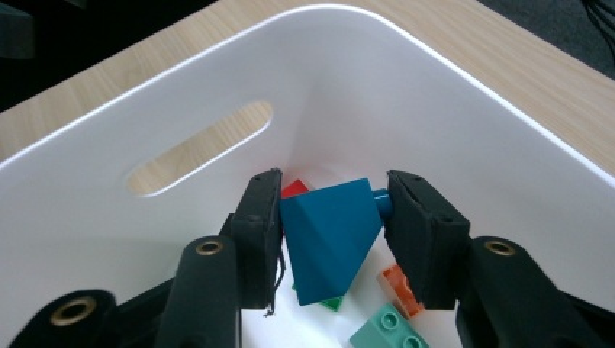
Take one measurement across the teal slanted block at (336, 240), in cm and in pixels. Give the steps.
Actual size ≈ 2.6 cm
Edges: (289, 251), (377, 232)
Size in pixels = √((377 - 289)² + (251 - 232)²) = 90 px
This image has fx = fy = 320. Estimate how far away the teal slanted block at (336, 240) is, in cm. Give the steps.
Distance = focal length × actual size / size in pixels = 320 × 2.6 / 90 = 9.2 cm
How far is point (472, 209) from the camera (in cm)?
14.5
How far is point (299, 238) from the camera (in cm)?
9.1
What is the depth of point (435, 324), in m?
0.198
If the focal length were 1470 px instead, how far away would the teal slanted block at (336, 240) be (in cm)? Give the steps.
Distance = focal length × actual size / size in pixels = 1470 × 2.6 / 90 = 42.5 cm
